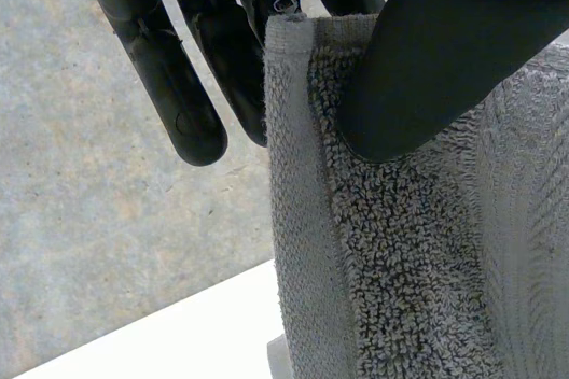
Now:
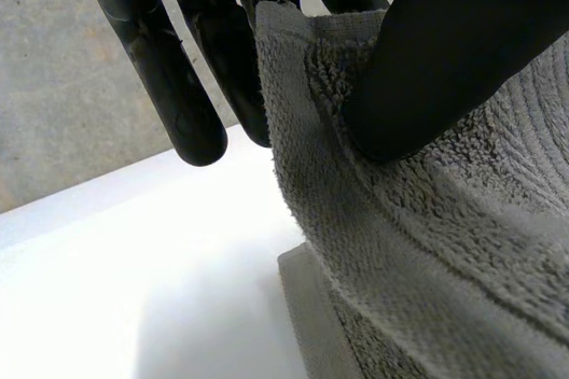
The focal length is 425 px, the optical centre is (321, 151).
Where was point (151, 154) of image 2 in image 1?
[168, 303]
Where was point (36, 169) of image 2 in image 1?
[57, 326]
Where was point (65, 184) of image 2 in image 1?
[83, 339]
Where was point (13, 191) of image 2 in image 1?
[33, 350]
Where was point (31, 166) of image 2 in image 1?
[53, 323]
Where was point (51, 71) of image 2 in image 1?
[80, 231]
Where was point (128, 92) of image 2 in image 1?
[149, 245]
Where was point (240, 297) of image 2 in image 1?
out of view
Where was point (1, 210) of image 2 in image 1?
[19, 371]
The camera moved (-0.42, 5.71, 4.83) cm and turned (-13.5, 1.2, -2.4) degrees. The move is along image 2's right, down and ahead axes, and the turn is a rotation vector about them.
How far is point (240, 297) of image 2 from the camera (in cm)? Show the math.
Match in image 1: out of view, so can't triangulate
Estimated depth ≈ 21.9 cm
